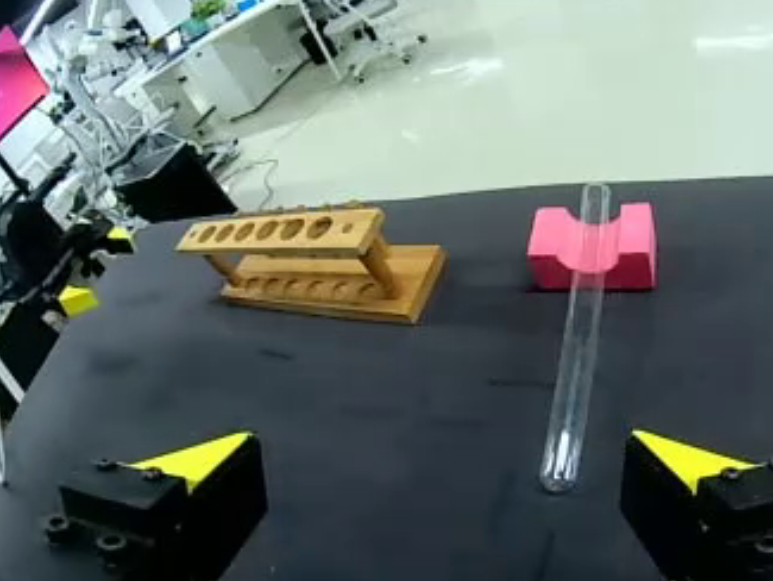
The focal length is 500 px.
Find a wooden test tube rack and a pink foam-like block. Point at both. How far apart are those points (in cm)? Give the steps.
Wooden test tube rack: at (384, 275), depth ≈ 36.2 cm
Pink foam-like block: at (626, 267), depth ≈ 30.1 cm
Difference across the image ≈ 15.8 cm
Depth difference = 36.2 - 30.1 = 6.1 cm
Total distance = √(difference across the image² + depth difference²) = √(15.8² + 6.1²) = 16.9 cm
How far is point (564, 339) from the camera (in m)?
0.300
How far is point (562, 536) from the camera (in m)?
0.226
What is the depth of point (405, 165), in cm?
215.3
